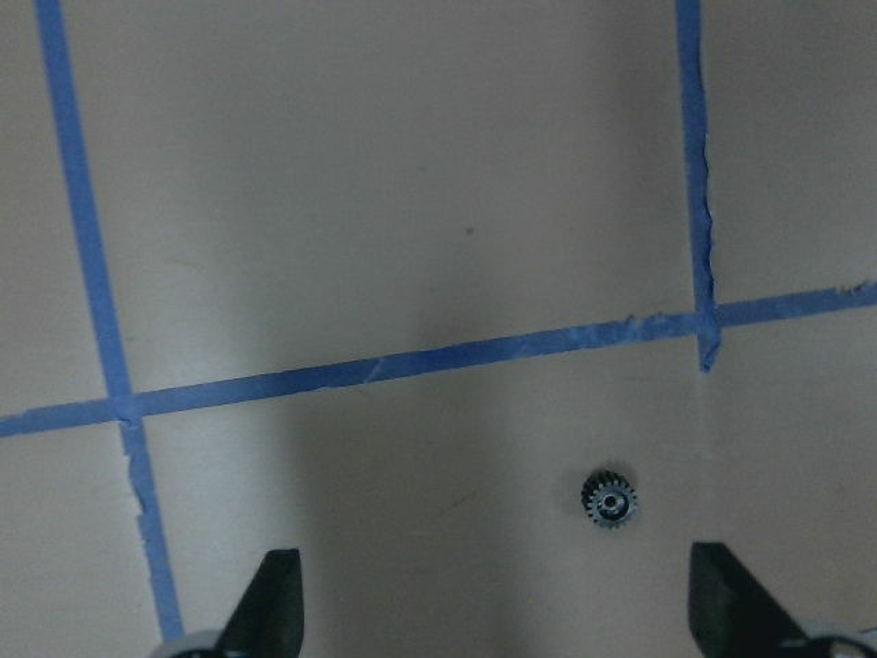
Input: How wide is the small black bearing gear near column 607, row 494 from the gripper's point of view? Don't use digits.
Output: One inch.
